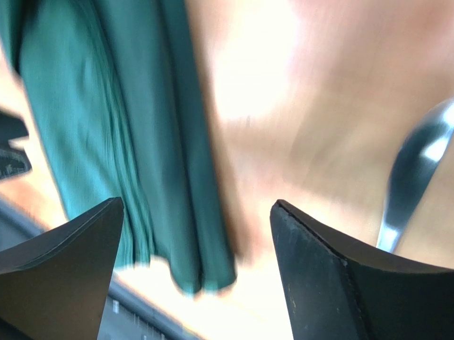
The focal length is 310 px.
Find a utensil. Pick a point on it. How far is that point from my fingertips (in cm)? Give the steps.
Where the fingertips would meet: pixel (194, 204), depth ≈ 14.9 cm
Utensil: pixel (428, 140), depth ≈ 12.4 cm
Ahead = object depth - fingertip depth = 12.4 - 14.9 = -2.5 cm
Right of the fingertips ≈ 9.6 cm
Down from the fingertips ≈ -2.9 cm
Total distance = √(ahead² + right² + down²) = √((-2.5)² + 9.6² + (-2.9)²) = 10.3 cm
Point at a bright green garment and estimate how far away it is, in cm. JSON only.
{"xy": [100, 53], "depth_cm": 18.4}
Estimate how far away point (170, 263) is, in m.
0.213
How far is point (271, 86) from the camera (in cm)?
15.0
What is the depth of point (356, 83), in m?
0.130
